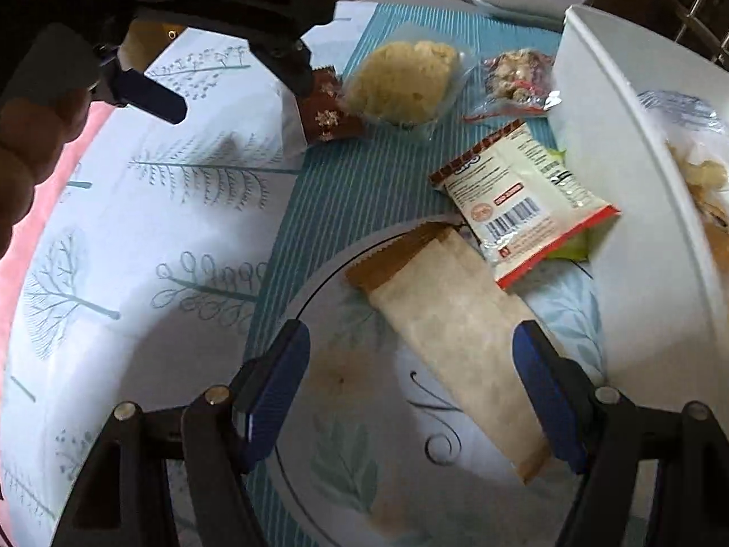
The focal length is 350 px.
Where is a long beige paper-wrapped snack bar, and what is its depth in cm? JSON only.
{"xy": [454, 329], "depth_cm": 15.4}
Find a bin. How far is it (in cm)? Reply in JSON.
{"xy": [626, 182], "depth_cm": 14.1}
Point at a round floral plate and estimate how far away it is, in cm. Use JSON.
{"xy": [353, 438], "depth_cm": 13.6}
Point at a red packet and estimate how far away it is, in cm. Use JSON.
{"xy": [327, 116], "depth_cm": 21.1}
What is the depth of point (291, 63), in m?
0.14
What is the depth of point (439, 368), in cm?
14.8
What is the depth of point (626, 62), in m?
0.22
